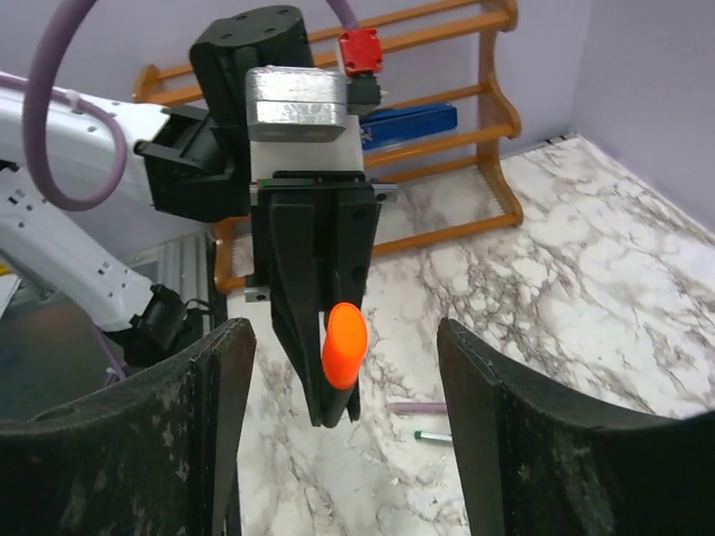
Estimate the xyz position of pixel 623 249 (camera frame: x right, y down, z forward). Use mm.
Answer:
(386, -32, 637)

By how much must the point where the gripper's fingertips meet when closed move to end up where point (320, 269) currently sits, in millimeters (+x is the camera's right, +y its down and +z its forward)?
(-16, -20, 86)

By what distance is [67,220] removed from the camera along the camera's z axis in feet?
1.46

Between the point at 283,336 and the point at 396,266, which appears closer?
the point at 283,336

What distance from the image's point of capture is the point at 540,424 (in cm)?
6.3

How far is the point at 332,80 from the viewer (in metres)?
0.18

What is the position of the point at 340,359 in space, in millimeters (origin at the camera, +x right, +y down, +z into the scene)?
(-8, 36, 178)

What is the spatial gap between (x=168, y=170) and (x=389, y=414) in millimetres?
375

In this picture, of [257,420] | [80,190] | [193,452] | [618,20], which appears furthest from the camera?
[618,20]

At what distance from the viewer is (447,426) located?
20.16 inches

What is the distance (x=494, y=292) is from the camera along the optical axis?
627mm

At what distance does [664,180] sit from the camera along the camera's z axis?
2.279 ft

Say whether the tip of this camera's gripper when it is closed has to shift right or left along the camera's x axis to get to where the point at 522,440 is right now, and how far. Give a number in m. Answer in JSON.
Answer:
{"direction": "right", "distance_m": 0.032}

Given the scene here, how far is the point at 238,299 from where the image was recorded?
0.70m

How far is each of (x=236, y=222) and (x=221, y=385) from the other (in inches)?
27.26

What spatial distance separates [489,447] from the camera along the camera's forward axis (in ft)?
0.29

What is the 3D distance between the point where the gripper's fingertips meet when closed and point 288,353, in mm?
117

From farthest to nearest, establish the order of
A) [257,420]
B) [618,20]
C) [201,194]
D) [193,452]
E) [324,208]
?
1. [618,20]
2. [257,420]
3. [201,194]
4. [324,208]
5. [193,452]

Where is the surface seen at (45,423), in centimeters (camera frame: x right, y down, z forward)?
(-4.6, 2.2, 6.3)

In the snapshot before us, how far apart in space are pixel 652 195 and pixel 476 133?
32.7 centimetres

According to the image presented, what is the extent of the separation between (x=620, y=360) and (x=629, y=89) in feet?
1.51

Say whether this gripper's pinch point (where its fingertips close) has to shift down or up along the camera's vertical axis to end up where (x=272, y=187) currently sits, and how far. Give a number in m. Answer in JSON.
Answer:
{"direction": "up", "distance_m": 0.061}

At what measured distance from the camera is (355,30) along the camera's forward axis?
191mm

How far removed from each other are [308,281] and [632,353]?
0.48m

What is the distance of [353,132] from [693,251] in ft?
2.03

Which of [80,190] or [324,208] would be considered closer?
[324,208]

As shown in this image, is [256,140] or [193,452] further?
[256,140]
